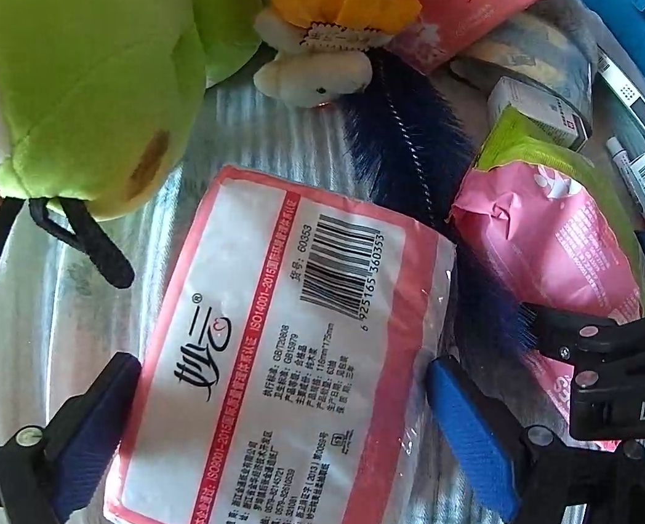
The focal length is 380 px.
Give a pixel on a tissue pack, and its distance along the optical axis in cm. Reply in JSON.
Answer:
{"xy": [282, 360], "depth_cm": 10.1}

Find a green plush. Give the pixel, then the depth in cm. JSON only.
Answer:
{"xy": [48, 59], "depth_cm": 6.2}

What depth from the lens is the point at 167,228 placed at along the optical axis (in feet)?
0.513

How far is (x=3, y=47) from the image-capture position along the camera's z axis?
5.1 centimetres

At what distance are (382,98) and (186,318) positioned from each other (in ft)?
0.505

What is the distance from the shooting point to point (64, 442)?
6.0cm

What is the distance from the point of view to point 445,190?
168mm

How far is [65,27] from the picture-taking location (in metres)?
0.063

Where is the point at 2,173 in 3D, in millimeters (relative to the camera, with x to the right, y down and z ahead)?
(-79, -22, 67)

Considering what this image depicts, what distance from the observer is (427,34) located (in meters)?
0.172

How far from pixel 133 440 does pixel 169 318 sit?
37 millimetres

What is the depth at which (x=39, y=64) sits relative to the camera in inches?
2.37

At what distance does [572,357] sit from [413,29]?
17.4cm

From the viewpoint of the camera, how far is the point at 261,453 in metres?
0.092

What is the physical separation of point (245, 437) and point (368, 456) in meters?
0.035

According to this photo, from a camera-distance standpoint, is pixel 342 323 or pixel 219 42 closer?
pixel 342 323

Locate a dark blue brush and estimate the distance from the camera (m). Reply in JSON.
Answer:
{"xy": [412, 144], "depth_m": 0.180}

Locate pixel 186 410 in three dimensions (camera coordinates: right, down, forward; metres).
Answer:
(-0.036, 0.040, 0.091)

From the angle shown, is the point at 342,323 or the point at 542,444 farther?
the point at 342,323

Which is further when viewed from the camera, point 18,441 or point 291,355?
point 291,355
